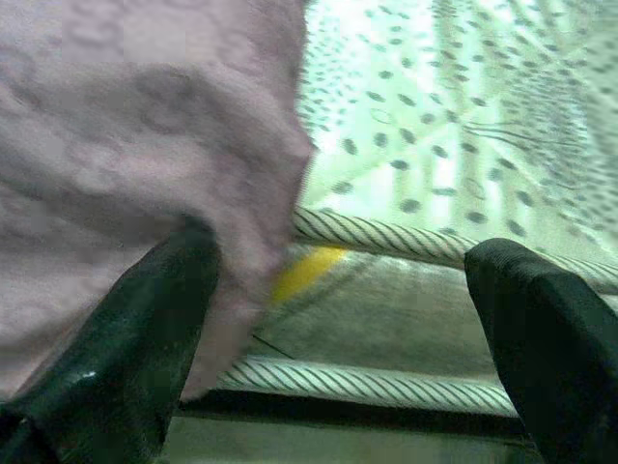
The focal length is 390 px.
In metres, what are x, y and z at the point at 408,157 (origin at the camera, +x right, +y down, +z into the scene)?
(0.041, -0.030, 0.161)

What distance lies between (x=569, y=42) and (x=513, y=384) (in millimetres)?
248

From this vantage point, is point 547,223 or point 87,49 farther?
point 547,223

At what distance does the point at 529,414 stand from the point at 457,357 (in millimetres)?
95

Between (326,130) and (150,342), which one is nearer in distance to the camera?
(150,342)

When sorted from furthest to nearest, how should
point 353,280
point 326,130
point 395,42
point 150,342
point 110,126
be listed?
point 395,42 → point 326,130 → point 353,280 → point 110,126 → point 150,342

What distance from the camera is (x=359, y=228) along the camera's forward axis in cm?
13.9

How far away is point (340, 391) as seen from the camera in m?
0.18

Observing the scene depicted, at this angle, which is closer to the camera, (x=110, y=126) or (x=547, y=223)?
(x=110, y=126)

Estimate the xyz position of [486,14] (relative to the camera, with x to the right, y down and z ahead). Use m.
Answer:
(0.107, -0.130, 0.237)

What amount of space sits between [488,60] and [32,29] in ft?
0.68

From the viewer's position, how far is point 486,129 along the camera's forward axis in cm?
18.3

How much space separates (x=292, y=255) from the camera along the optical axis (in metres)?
0.14

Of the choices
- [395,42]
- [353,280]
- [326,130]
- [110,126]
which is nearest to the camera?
[110,126]

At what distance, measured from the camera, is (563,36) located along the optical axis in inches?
9.61

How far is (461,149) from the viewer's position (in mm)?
171

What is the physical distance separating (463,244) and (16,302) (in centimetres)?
14.1

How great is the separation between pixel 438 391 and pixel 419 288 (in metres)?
0.07

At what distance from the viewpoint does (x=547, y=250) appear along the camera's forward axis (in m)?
0.16

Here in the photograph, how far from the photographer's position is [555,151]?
7.39 inches

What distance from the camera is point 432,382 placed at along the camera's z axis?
0.18 metres

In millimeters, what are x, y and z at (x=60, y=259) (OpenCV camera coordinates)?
(-66, 8, 103)
